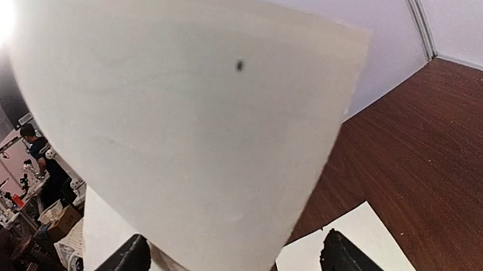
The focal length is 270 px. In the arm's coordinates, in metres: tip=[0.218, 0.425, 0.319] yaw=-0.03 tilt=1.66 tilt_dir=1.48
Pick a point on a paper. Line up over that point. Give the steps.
Paper: pixel (297, 262)
Spot straight below the gripper: below the picture
Offset right in the picture ~ -0.055 m
Offset up in the picture ~ 0.217 m
Picture right, in the arm's axes = (cos(yaw), sin(yaw)) = (cos(-0.03), sin(-0.03)) = (1.000, -0.030)
Picture up, in the arm's axes = (-sin(yaw), cos(yaw)) = (0.030, 1.000)
Move = offset right * picture right + offset up * picture up = -0.055 * (1.000, -0.030) + 0.217 * (0.030, 1.000) = (-0.048, 0.219) m
Target = tip + move = (0.218, 0.425) + (-0.048, 0.219) = (0.170, 0.644) m
Length of the move = sqrt((-0.048)**2 + 0.219**2) = 0.224 m
Lined up to begin with (within 0.02 m)? 0.224 >= 0.02, so no
